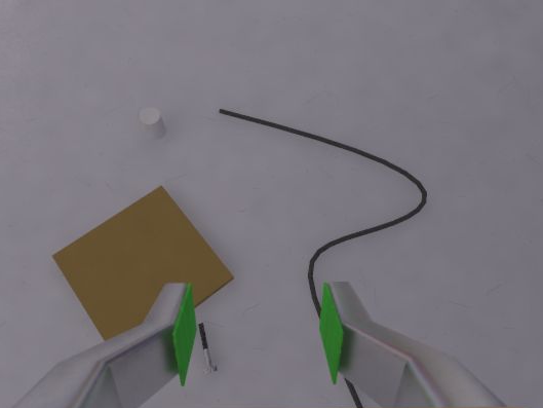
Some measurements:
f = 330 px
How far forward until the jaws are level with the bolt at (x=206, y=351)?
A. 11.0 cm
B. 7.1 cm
B
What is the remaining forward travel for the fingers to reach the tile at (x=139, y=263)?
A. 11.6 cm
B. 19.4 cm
A
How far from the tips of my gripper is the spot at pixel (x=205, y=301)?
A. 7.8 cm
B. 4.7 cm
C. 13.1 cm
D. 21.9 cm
C
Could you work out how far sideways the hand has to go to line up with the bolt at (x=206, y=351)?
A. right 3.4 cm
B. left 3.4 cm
B
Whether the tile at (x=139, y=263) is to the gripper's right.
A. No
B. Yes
A
